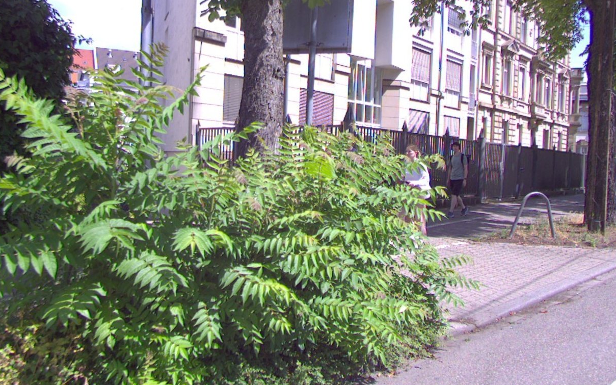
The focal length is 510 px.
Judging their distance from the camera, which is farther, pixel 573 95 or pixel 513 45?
pixel 573 95

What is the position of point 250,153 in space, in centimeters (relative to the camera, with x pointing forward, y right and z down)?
(379, -44, -29)

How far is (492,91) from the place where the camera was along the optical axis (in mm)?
32930

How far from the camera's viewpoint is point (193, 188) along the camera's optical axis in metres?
3.05

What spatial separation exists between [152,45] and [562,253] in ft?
26.6

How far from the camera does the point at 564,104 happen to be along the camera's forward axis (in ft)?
147

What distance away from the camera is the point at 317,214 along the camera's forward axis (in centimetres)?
382

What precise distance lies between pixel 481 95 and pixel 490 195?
620 inches

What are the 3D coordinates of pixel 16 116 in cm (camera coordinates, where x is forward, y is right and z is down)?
(2679, -1652, -412)

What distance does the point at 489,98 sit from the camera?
106ft

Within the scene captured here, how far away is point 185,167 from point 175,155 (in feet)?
0.61

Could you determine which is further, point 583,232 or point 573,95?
point 573,95

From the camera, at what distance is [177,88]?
2.47m

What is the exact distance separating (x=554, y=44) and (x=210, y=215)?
73.9ft

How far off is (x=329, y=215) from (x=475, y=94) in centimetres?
2968

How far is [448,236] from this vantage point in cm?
984

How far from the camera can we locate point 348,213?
4413 mm

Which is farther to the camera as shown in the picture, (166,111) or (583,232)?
(583,232)

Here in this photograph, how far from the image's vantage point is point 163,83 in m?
2.44

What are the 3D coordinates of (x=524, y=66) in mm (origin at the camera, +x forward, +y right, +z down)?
(37370, 15094, -8600)

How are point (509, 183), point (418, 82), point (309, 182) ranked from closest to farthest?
point (309, 182) < point (509, 183) < point (418, 82)

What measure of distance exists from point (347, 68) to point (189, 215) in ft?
61.0

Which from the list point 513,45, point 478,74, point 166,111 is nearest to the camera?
point 166,111
